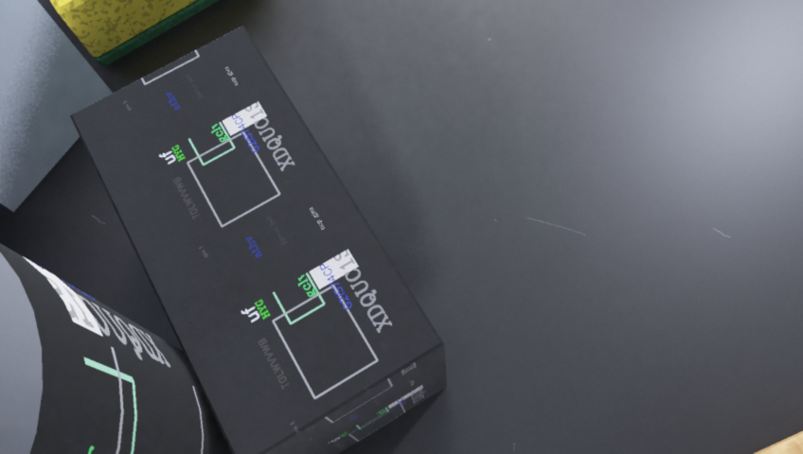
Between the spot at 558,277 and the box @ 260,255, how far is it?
4.6 in.
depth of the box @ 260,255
8.0 in.
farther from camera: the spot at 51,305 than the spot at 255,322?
No.
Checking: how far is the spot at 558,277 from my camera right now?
10.6 in.
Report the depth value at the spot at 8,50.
10.0 in.
